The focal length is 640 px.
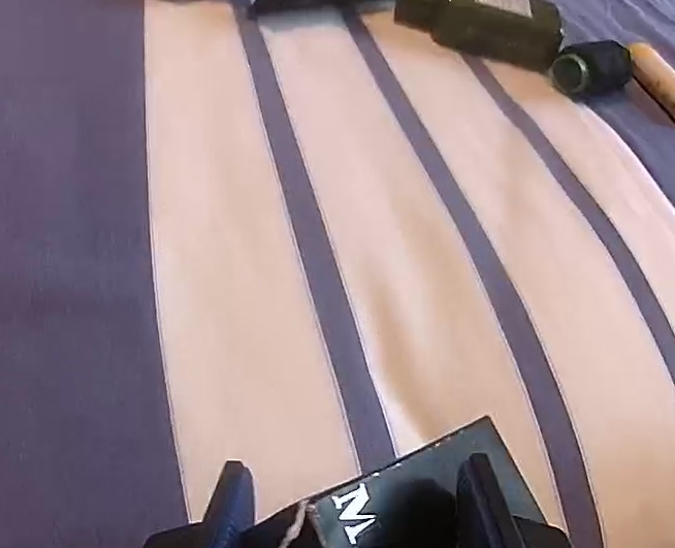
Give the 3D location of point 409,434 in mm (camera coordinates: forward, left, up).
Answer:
(155, -18, -40)

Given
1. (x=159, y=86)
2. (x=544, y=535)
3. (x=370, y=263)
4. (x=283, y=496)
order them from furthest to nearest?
(x=159, y=86) → (x=370, y=263) → (x=283, y=496) → (x=544, y=535)

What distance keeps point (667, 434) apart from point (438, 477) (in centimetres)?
10.0

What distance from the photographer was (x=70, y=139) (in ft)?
0.669

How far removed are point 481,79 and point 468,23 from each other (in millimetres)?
34

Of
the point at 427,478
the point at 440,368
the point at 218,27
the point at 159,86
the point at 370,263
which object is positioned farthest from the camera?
the point at 218,27

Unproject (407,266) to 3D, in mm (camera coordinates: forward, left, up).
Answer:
(191, -21, 2)

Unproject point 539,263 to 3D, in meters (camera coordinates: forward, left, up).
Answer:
(0.200, -0.065, 0.004)

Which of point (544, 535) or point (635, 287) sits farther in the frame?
point (635, 287)

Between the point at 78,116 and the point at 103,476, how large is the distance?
0.136 meters

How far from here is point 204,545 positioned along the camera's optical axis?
0.087 meters

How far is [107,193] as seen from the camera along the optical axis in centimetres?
19.0

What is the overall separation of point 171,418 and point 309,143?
0.116 m

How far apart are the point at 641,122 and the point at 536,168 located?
94mm

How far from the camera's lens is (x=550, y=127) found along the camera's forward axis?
0.261 m

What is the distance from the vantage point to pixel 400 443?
153mm

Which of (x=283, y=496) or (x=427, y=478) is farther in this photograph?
(x=283, y=496)

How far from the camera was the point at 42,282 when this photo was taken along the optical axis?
164mm

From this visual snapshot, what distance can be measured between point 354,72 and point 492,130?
63mm

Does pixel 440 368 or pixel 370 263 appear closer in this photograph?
pixel 440 368

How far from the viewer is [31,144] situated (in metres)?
0.199

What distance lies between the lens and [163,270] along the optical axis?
0.174 metres

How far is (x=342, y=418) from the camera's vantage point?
0.507ft
